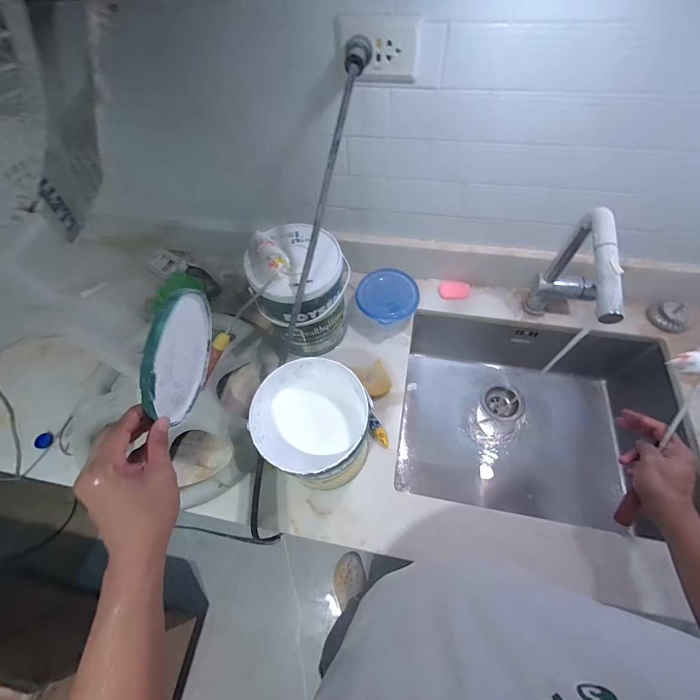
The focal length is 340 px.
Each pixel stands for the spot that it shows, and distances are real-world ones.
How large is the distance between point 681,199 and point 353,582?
142.4 centimetres

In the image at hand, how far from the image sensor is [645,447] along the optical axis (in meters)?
0.502

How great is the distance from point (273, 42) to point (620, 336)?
837 millimetres

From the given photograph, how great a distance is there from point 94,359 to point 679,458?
1129mm

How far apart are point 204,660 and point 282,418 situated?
3.802 ft

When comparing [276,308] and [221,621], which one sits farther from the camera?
[221,621]

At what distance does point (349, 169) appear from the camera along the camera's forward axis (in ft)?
2.087

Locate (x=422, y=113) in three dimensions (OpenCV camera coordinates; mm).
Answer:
(118, -387, 549)

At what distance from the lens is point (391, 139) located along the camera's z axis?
1.927 ft

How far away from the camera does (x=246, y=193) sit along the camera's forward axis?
75.0cm

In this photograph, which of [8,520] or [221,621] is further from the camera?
[8,520]

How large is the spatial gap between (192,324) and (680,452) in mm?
695

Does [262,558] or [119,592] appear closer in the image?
[119,592]

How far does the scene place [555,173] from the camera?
0.580 metres

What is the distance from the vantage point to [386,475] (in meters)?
0.616

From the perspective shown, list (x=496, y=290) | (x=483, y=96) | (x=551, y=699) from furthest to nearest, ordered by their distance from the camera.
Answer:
(x=496, y=290)
(x=483, y=96)
(x=551, y=699)

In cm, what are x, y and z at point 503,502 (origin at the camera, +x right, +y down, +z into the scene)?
(35.1, 34.8, 76.8)

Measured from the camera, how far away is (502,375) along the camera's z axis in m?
0.913

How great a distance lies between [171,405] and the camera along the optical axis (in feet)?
1.354

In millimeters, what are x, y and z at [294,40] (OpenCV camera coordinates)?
(-81, -452, 490)

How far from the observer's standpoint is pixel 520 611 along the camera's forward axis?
11.84 inches

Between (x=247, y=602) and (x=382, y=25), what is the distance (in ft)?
5.235

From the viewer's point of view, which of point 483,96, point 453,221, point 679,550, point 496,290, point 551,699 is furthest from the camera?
point 496,290
